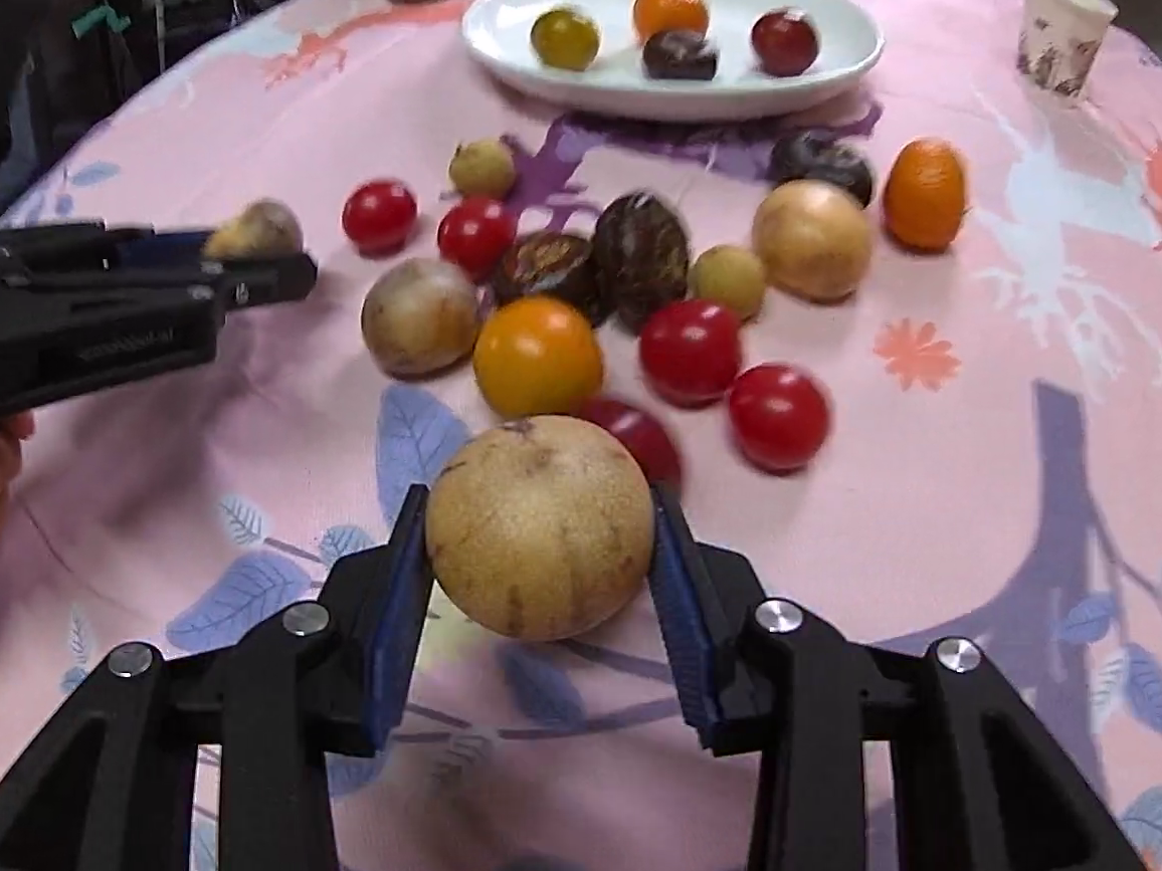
(1) I need the width of the tan speckled fruit.
Solution: ~39 millimeters
(2) What distance is the tan speckled fruit from the camera at?
Solution: ~94 millimeters
